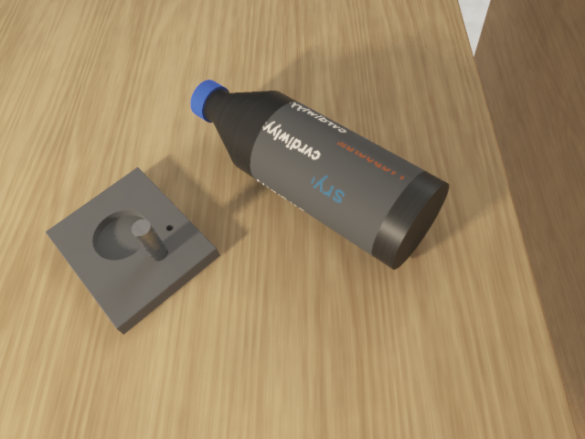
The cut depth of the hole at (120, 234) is 0.7 cm.
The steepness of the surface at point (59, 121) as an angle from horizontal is 0 degrees.
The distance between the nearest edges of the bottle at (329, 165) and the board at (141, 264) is 5.1 cm.
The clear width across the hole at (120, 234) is 4.1 cm.
